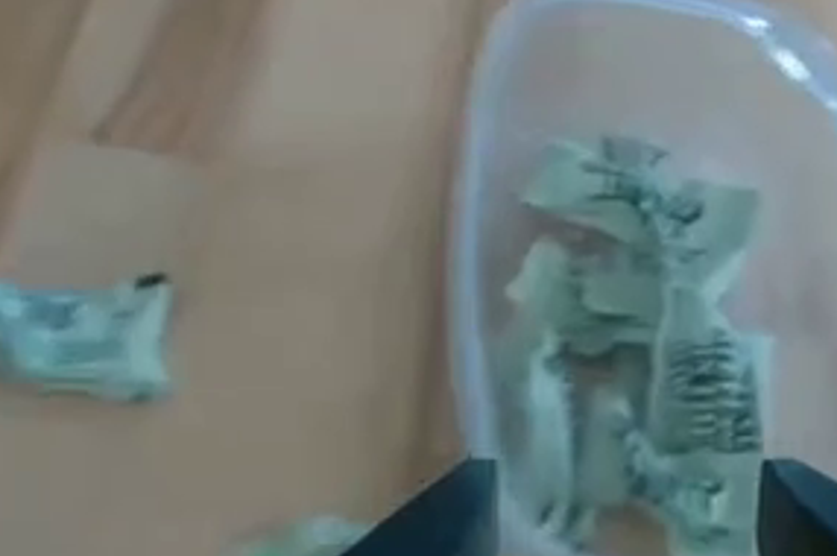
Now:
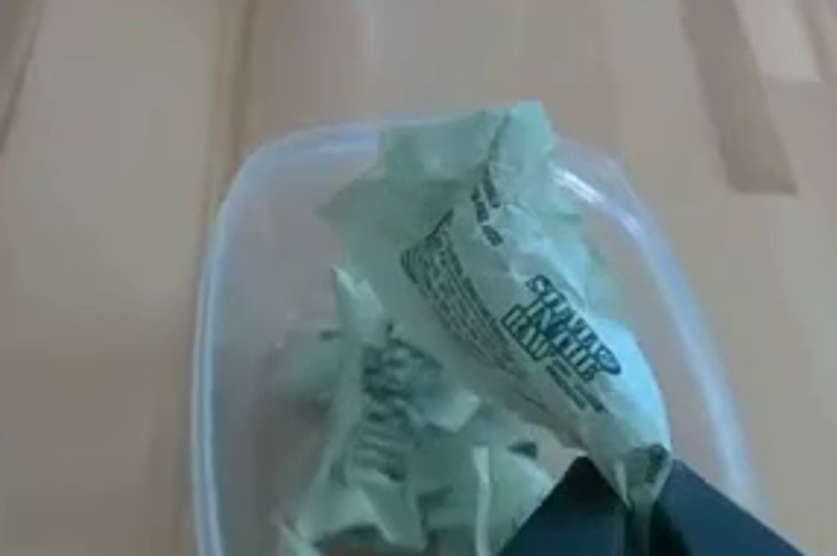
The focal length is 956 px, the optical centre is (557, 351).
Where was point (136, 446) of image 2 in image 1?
[381, 227]
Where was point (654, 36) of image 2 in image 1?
out of view
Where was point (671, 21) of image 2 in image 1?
out of view
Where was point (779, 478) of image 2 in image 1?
out of view
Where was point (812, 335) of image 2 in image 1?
out of view
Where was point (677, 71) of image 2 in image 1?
out of view
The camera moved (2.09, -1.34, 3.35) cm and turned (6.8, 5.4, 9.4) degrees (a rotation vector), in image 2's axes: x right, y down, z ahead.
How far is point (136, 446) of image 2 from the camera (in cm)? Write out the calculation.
In image 1: (381, 227)
Lens distortion: small
Corrected for the turn = (381, 227) rotated by (-6.8, -5.4, -9.4) degrees = (279, 377)
Shift in x = 279 − 136 = 143 px
Pixels from centre = 279 − 557 = -278 px
Depth = (focal length × move right − pixels from centre × move ahead) ÷ shift = (956 × 2.09 − (-278) × 3.35) ÷ 143 = (1998.04 − (-931.3)) ÷ 143 = 2929.34 ÷ 143 = 20.5 cm
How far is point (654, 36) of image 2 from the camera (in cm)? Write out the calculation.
In image 1: out of view, so can't triangulate
Depth by eye ≈ 31.8 cm
